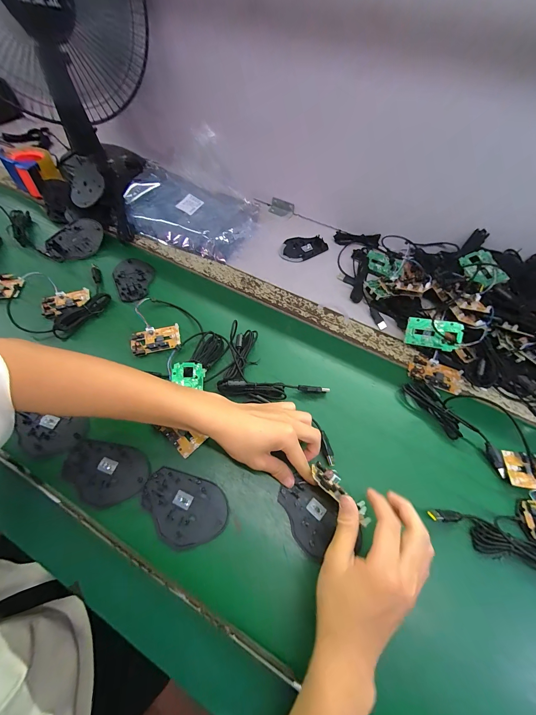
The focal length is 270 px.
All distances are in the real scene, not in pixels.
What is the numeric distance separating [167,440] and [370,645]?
295 mm

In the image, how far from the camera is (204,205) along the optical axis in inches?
23.16

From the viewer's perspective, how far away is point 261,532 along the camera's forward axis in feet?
1.065

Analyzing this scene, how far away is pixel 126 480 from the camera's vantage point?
34.4cm

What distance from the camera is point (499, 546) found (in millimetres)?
318

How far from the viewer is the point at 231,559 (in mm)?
310

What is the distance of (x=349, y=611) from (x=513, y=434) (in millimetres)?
351

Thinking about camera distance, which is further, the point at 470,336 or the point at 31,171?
the point at 31,171

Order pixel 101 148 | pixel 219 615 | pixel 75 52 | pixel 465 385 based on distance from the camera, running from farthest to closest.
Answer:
1. pixel 101 148
2. pixel 75 52
3. pixel 465 385
4. pixel 219 615

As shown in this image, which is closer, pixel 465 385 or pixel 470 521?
pixel 470 521

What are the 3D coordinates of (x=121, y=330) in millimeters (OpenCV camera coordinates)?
(-263, -48, 478)

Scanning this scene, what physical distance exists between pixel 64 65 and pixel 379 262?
2.549 feet

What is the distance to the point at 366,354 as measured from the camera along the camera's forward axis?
0.457m

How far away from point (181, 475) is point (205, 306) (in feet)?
0.950

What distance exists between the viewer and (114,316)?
483 mm

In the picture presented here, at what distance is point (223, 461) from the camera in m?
0.361

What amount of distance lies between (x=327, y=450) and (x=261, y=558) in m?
0.150

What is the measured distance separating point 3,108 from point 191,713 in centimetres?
194.7

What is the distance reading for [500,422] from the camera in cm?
40.4

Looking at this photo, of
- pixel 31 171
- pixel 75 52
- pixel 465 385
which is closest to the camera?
pixel 465 385

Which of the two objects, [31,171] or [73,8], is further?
[31,171]

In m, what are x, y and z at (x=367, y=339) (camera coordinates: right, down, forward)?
(0.176, -0.032, 0.471)

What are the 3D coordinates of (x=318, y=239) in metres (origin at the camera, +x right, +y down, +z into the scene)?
(0.115, -0.267, 0.604)
